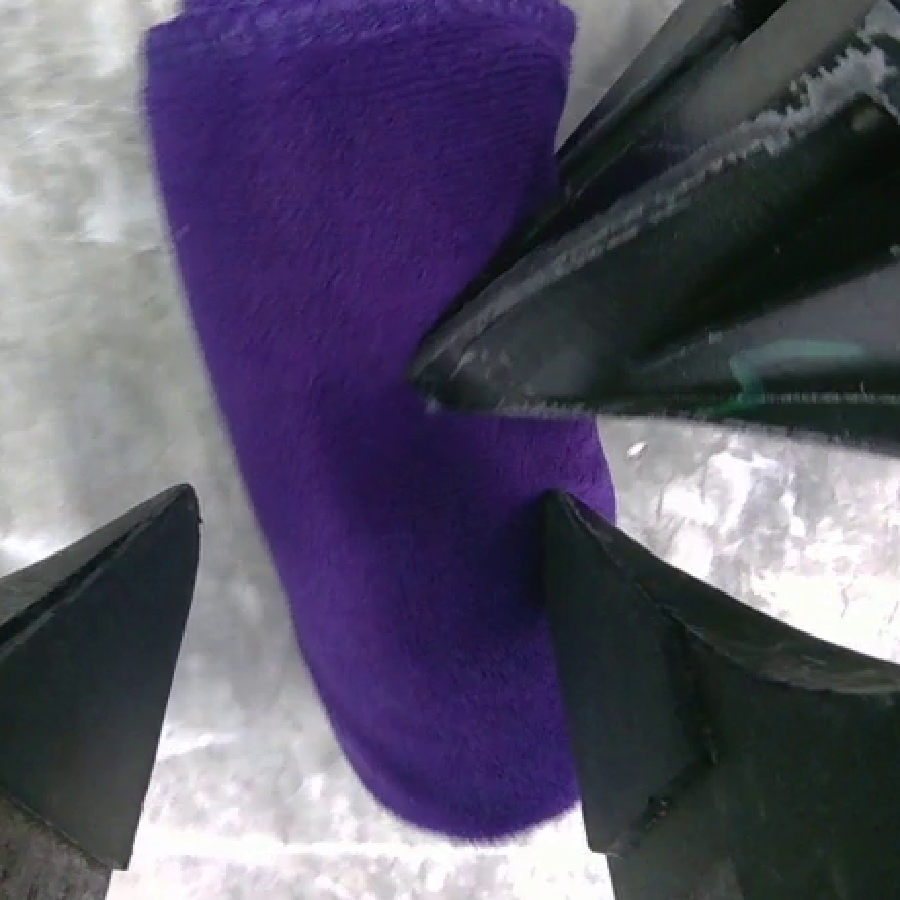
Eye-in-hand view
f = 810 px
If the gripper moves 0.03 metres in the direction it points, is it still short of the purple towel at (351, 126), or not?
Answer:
nope
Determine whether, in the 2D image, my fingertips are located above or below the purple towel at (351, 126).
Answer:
below
